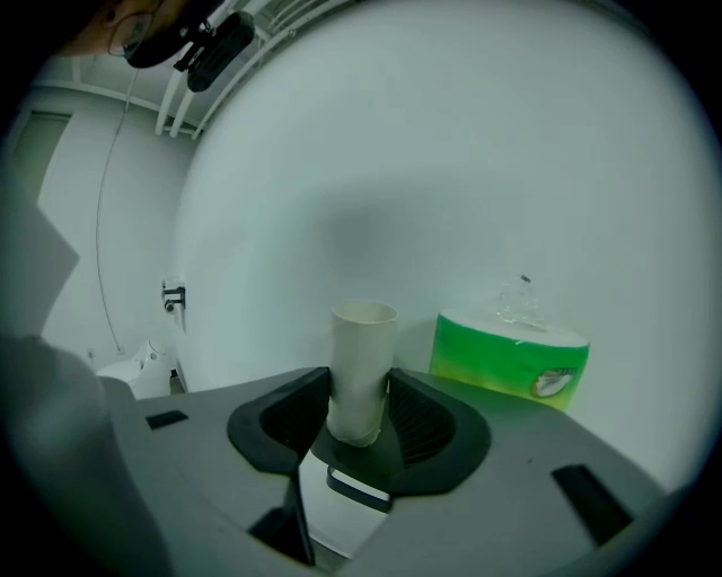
Please report the distance between the lens and the tube at (361, 372). I need it in meters. A rough figure will do. Reply in plain English.

The estimated depth of the tube at (361, 372) from the camera is 0.09 m.

Find the distance between point (366, 402) and the camera. I need it in meters. A rough figure will do. Reply in plain English.

Point (366, 402) lies at roughly 0.09 m from the camera.

From where the camera sits, does point (445, 247) lie nearer than point (318, 327)?

Yes.

what is distance of point (315, 189) to the camera
I need it in meters. A rough figure will do. Reply in plain English.

From the viewpoint of this photo, point (315, 189) is 0.20 m away.

So which is further, point (412, 345) or point (492, 267)? Reply in plain English.

Checking point (412, 345) against point (492, 267), the farther from the camera turns out to be point (412, 345).

What's the camera's distance to point (381, 267)? I need it in meters. A rough figure will do. Reply in plain English.

The distance from the camera to point (381, 267) comes out to 0.16 m.

